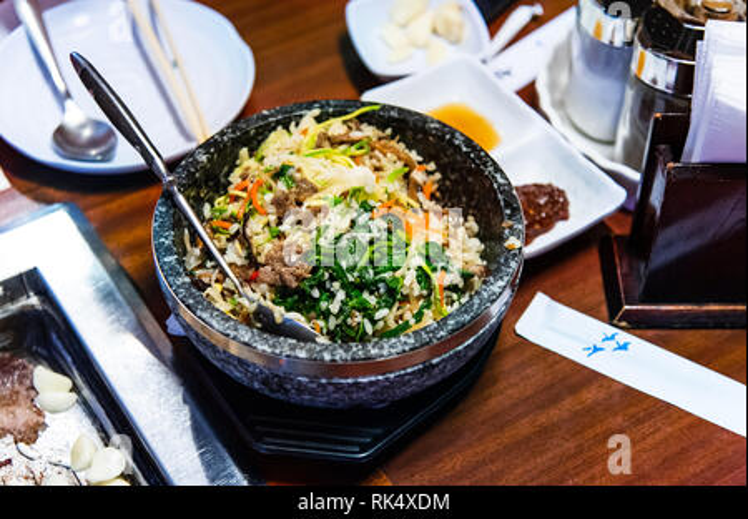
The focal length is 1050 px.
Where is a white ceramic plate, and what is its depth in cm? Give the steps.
Pixel: (516, 143)
Opposite edges: (419, 74), (609, 213)
Apparent size = sqrt((609 - 419)**2 + (213 - 74)**2) = 235 px
Real size ~ 14.1 cm
Depth = focal length * real size / apparent size = 1050 * 14.1 / 235 = 63.0 cm
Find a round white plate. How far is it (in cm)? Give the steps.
Pixel: (569, 130)
Opposite edges: (544, 67), (632, 207)
Apparent size = sqrt((632 - 544)**2 + (207 - 67)**2) = 165 px
Real size ~ 10.4 cm
Depth = focal length * real size / apparent size = 1050 * 10.4 / 165 = 66.2 cm
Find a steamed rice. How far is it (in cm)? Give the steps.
Pixel: (338, 233)
Opposite edges: (205, 207), (484, 263)
Apparent size = sqrt((484 - 205)**2 + (263 - 207)**2) = 285 px
Real size ~ 14.1 cm
Depth = focal length * real size / apparent size = 1050 * 14.1 / 285 = 51.9 cm
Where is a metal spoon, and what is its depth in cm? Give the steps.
Pixel: (170, 185)
Opposite edges: (70, 55), (296, 338)
Apparent size = sqrt((296 - 70)**2 + (338 - 55)**2) = 362 px
Real size ~ 17.6 cm
Depth = focal length * real size / apparent size = 1050 * 17.6 / 362 = 51.0 cm
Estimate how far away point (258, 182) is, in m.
0.532
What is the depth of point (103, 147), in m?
0.629
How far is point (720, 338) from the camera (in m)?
0.559
